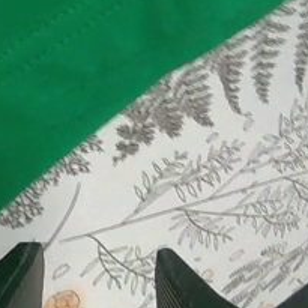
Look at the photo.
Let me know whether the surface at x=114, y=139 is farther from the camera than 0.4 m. No
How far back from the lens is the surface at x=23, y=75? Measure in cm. Looks like 14.6 cm.
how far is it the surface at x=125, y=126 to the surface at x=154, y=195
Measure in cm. 3.5 cm or so.
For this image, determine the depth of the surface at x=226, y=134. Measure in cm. Somewhere near 21.8 cm.
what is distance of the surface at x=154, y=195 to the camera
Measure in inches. It's roughly 8.3 in from the lens.
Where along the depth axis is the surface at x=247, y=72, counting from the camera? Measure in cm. Estimated at 20.8 cm.
